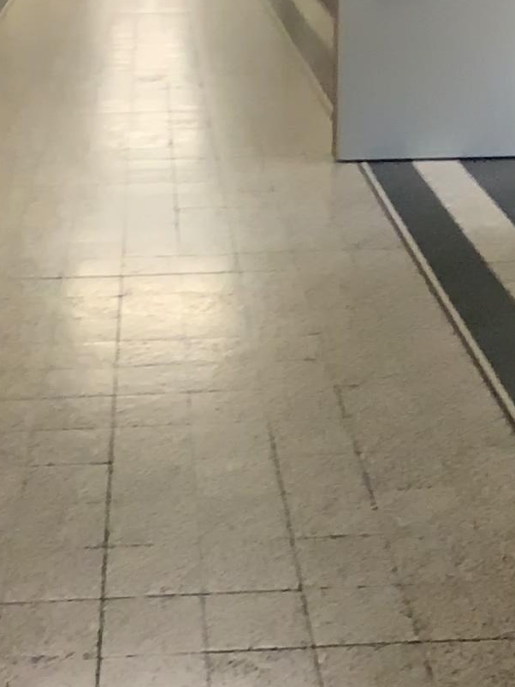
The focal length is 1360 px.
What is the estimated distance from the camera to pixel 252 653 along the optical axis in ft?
8.34

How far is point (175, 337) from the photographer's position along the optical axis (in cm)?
400

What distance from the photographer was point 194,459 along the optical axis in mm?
3276

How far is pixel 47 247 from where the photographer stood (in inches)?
187

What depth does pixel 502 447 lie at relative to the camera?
333 cm

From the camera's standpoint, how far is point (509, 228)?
496cm

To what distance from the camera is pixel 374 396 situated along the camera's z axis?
3.61 metres

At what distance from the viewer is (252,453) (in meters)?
3.30
